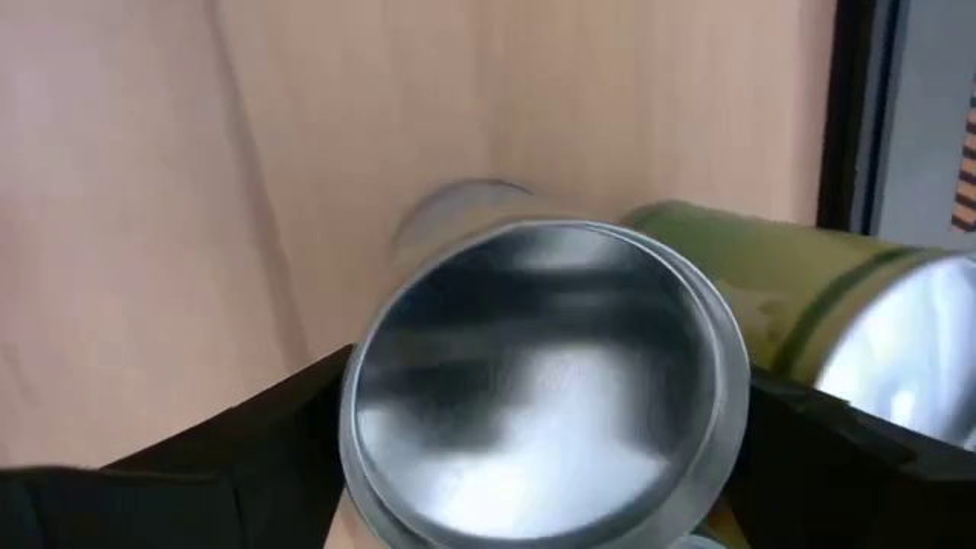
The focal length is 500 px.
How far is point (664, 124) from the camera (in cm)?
18.2
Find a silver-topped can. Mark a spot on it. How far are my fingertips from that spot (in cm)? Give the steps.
Where the fingertips would meet: at (532, 362), depth ≈ 10.9 cm
Silver-topped can: at (543, 380), depth ≈ 8.5 cm
Ahead = object depth - fingertip depth = 8.5 - 10.9 = -2.4 cm
Right of the fingertips ≈ 0.0 cm
Down from the fingertips ≈ -0.1 cm
Distance = √(ahead² + right² + down²) = √((-2.4)² + 0.0² + (-0.1)²) = 2.4 cm
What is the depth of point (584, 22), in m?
0.166
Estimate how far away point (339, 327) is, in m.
0.172
